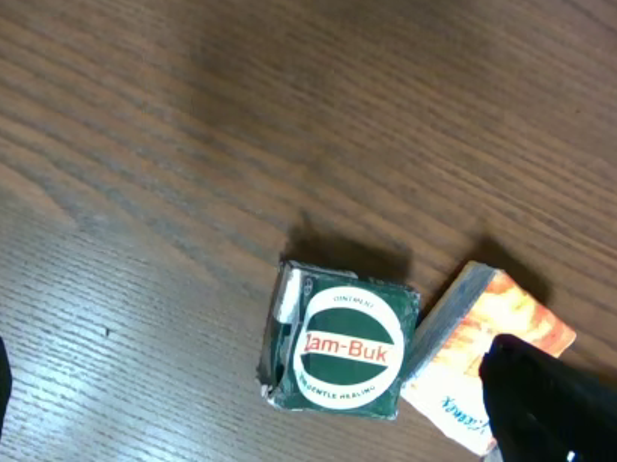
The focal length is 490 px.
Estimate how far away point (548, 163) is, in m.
0.25
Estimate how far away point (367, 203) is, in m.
0.24
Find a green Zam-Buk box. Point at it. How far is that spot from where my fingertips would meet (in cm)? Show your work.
Where the fingertips would meet: at (236, 365), depth ≈ 9.5 cm
Green Zam-Buk box: at (339, 331), depth ≈ 21.4 cm
Forward = object depth − fingertip depth = 21.4 − 9.5 = 11.9 cm
Right of the fingertips ≈ 4.4 cm
Down from the fingertips ≈ 2.8 cm
Total distance = √(forward² + right² + down²) = √(11.9² + 4.4² + 2.8²) = 13.0 cm
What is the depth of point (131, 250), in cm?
23.5
